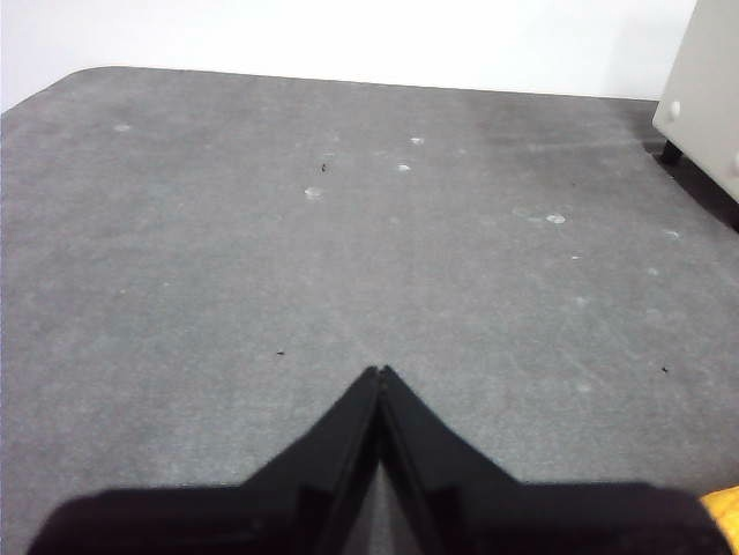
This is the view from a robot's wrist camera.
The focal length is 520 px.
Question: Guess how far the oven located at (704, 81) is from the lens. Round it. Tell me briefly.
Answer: Around 0.47 m.

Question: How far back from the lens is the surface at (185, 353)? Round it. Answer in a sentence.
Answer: I'd say 0.29 m.

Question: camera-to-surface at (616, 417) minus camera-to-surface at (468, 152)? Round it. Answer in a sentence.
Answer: My estimate is -0.27 m.

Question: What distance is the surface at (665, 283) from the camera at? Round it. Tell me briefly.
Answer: Close to 0.37 m.

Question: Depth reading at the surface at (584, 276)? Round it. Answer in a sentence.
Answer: It's roughly 0.37 m from the lens.

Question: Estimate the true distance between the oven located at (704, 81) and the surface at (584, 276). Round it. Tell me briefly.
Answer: Best guess: 0.25 m.

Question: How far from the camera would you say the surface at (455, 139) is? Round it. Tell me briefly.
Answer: About 0.57 m from the camera.

